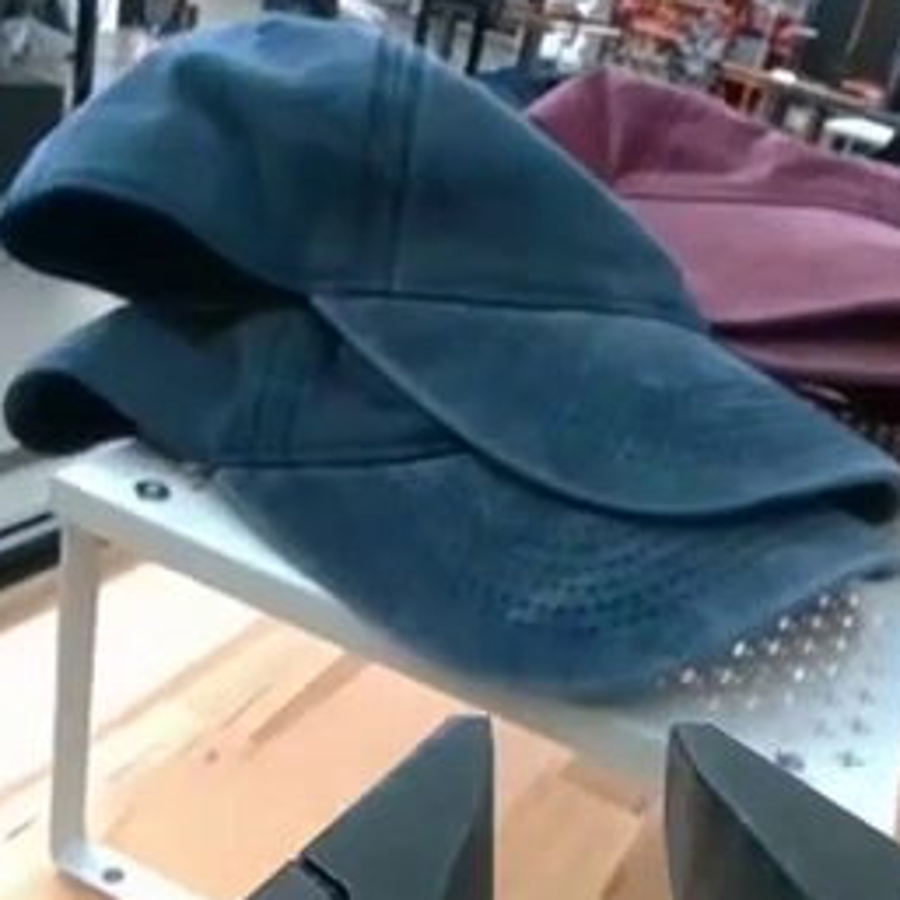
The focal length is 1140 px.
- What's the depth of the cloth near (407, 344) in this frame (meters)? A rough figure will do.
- I'd say 0.31 meters.
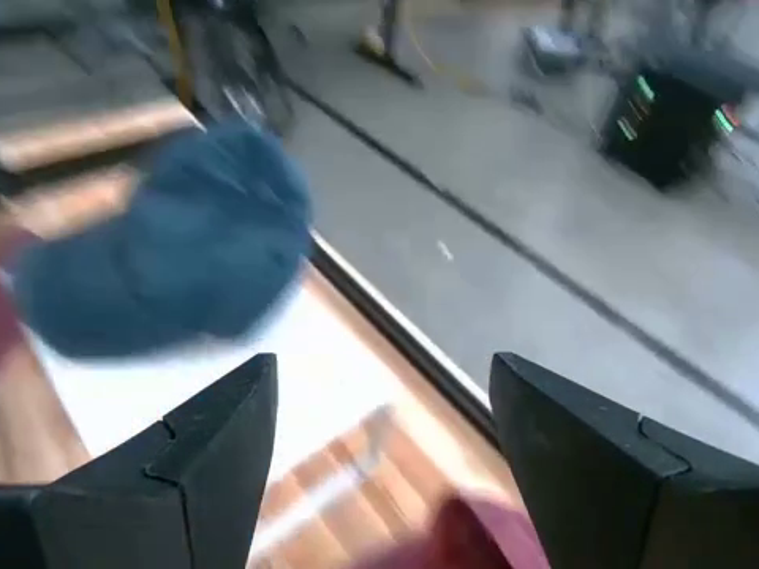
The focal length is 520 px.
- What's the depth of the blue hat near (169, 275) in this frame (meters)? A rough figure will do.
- I'd say 0.40 meters.
